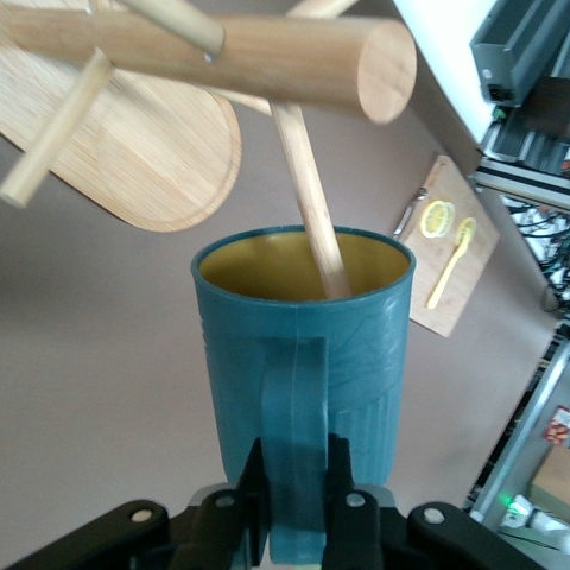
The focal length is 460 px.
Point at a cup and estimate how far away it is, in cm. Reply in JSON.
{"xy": [305, 365], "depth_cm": 13.1}
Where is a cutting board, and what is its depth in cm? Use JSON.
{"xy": [445, 184], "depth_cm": 69.2}
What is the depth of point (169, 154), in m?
0.379
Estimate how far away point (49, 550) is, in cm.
9.7
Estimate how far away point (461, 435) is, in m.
1.351
